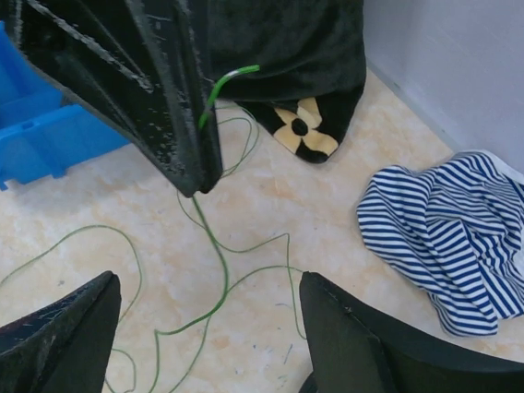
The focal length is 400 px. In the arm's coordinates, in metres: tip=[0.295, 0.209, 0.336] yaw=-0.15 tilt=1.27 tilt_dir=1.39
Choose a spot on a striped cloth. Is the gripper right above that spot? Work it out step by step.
Striped cloth: pixel (448, 217)
Going straight down, the gripper lands at: (187, 355)
Gap right in the picture ~ 0.310 m
Gap up in the picture ~ 0.159 m
Picture right, in the arm's axes = (cos(yaw), sin(yaw)) = (cos(-0.15), sin(-0.15)) = (0.989, -0.149)
Picture up, in the arm's axes = (-sin(yaw), cos(yaw)) = (0.149, 0.989)
Move = gap right * picture right + gap up * picture up = 0.310 * (0.989, -0.149) + 0.159 * (0.149, 0.989) = (0.330, 0.111) m
Goal = tip + move = (0.295, 0.209) + (0.330, 0.111) = (0.625, 0.320) m
Length of the move = sqrt(0.330**2 + 0.111**2) = 0.348 m
Lined up (within 0.02 m)? 0.348 >= 0.02, so no
